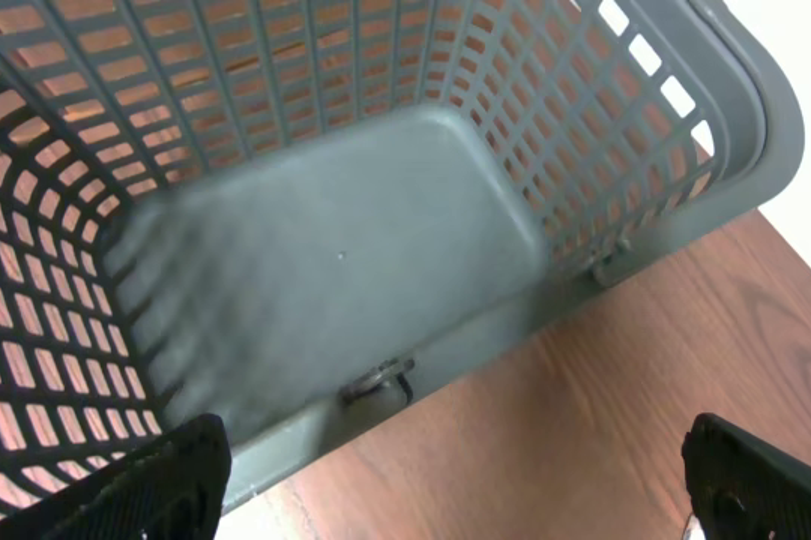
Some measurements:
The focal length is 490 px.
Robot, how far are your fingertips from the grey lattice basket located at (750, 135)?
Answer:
The gap from the gripper tips to the grey lattice basket located at (750, 135) is around 0.237 m.
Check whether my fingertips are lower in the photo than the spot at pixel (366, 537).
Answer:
No.
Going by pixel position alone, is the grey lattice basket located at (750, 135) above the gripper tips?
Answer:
Yes.
